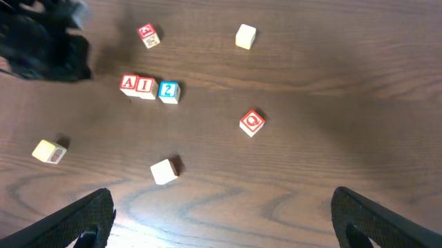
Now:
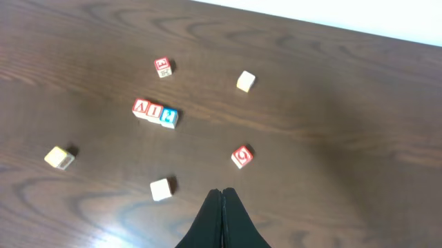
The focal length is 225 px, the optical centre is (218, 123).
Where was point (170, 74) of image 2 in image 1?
[158, 42]
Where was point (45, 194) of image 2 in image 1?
[41, 192]
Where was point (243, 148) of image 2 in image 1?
[252, 113]
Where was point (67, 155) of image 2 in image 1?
[56, 147]
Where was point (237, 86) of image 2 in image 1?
[237, 44]
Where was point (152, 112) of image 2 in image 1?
[143, 87]
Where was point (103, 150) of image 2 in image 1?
[95, 137]
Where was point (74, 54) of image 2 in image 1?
hidden
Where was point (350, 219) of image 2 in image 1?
[389, 178]
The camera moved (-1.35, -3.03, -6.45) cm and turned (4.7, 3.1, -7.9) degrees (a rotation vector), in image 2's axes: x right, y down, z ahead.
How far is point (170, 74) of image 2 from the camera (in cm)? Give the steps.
Match in image 1: (158, 42)
Lens distortion: small
Without the rotation = (158, 42) rotated by (-4.7, -3.1, 7.9) degrees = (157, 53)
Disparity in y = 53 - 74 = -21 px
Pixels from centre = 53 - 123 = -70 px
Depth = (focal length × move down - pixels from centre × move ahead) / disparity = (225 × (-3.03) - (-70) × (-6.45)) / (-21) = (-681.75 - 451.5) / (-21) = -1133.25 / (-21) = 54.0 cm
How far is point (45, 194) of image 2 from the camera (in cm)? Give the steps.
Match in image 1: (41, 192)
Lens distortion: small
Without the rotation = (41, 192) rotated by (-4.7, -3.1, 7.9) degrees = (6, 188)
Disparity in x = 6 - 45 = -39 px
Pixels from centre = 6 - 218 = -212 px
Depth = (focal length × move right - pixels from centre × move ahead) / disparity = (225 × (-1.35) - (-212) × (-6.45)) / (-39) = (-303.75 - 1367.4) / (-39) = -1671.15 / (-39) = 42.9 cm
